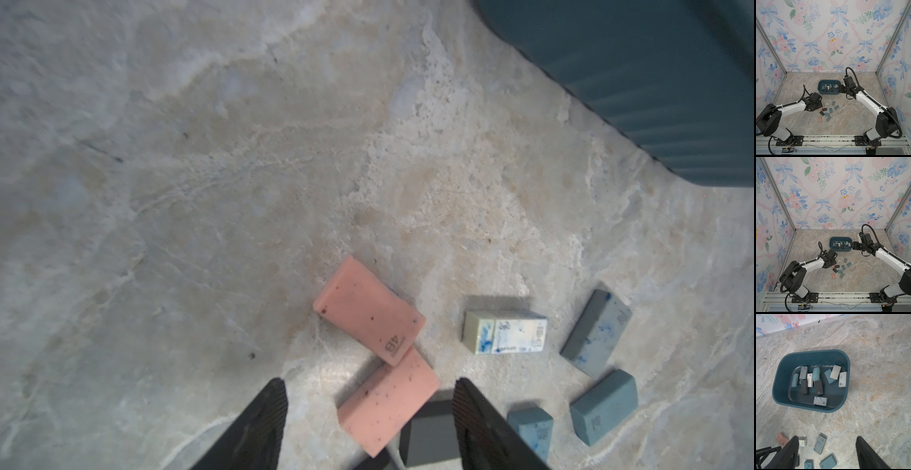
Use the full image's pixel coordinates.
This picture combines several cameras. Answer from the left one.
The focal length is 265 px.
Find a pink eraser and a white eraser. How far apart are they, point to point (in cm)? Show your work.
Pink eraser: pixel (387, 407), depth ≈ 11.7 cm
White eraser: pixel (505, 331), depth ≈ 12.8 cm
Gap across the image ≈ 6.4 cm
Depth gap = 12.8 - 11.7 = 1.1 cm
Total distance = √(gap across the image² + depth gap²) = √(6.4² + 1.1²) = 6.5 cm
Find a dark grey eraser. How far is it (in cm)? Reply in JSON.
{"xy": [430, 437], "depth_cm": 12.6}
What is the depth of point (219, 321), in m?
0.101
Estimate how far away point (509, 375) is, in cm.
14.8
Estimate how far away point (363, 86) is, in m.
0.105
